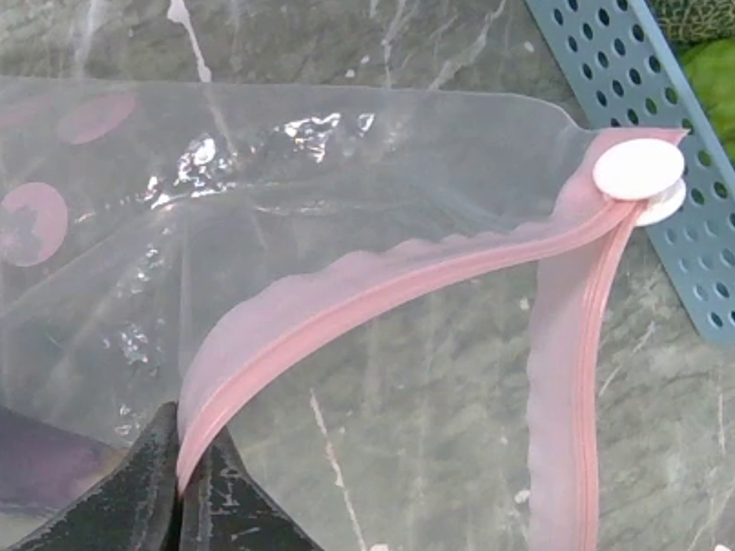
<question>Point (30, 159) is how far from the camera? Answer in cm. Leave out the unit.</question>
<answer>36.3</answer>
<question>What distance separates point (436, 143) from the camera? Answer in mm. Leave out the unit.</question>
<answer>408</answer>
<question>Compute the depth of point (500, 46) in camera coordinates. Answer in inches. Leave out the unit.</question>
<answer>16.7</answer>
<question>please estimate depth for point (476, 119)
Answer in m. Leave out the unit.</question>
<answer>0.412</answer>
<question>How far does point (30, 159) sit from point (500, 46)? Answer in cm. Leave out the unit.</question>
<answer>24.3</answer>
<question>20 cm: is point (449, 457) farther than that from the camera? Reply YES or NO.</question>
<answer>YES</answer>
